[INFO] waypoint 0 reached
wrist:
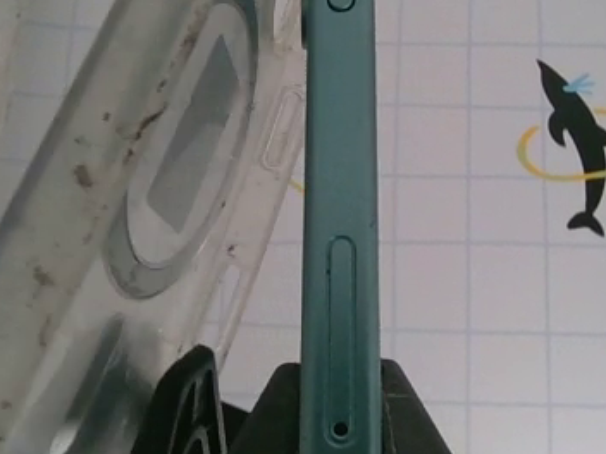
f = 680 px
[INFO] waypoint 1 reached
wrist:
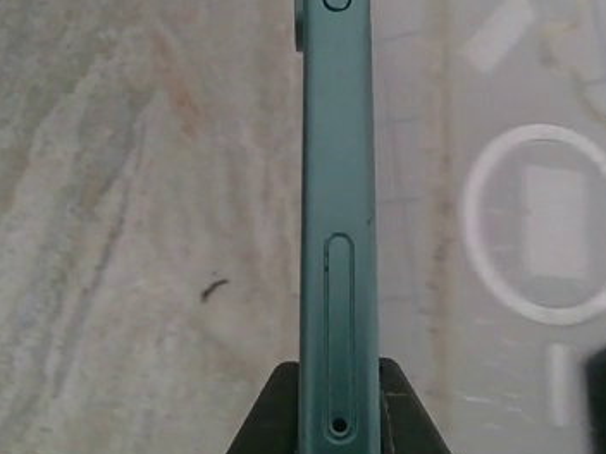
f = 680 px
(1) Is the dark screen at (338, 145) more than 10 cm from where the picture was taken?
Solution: no
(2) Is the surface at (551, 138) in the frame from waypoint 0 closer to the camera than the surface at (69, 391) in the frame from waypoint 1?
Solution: no
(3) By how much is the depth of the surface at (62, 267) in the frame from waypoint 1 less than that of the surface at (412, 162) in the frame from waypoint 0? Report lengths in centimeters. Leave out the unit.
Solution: 40.6
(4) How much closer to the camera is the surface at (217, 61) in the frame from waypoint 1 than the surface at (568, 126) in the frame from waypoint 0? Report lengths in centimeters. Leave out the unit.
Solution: 29.9
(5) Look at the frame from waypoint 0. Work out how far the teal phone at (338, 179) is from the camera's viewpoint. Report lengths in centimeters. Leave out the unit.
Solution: 7.2
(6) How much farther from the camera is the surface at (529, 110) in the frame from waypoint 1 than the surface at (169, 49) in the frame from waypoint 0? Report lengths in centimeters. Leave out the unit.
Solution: 9.7
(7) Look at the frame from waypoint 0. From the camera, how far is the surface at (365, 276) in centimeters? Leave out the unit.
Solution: 7.1
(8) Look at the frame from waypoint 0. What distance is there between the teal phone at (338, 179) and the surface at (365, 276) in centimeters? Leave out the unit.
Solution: 1.0
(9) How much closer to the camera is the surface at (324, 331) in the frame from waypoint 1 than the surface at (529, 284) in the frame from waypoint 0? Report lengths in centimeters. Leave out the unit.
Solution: 59.5
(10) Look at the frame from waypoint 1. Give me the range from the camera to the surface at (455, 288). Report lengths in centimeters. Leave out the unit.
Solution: 16.9
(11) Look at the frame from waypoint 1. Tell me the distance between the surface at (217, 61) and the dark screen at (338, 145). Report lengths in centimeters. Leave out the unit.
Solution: 33.1
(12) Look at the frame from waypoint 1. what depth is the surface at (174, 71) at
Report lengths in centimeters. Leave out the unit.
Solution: 34.8
